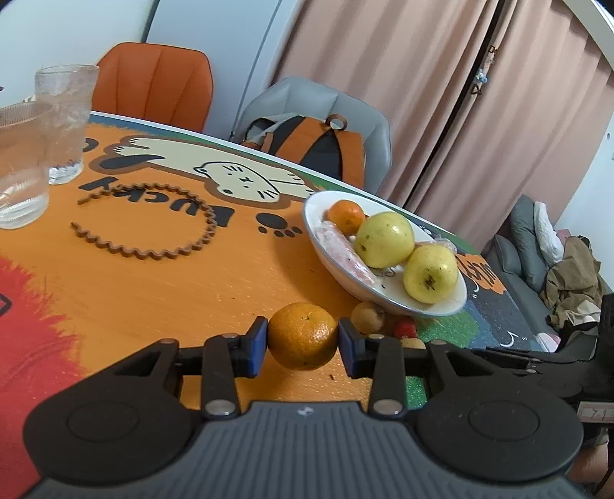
depth at the spot at column 494, row 126 (m) ... 1.32
the spot at column 542, row 314 camera distance (m) ... 1.30
depth at the spot at column 434, row 387 (m) ... 0.07
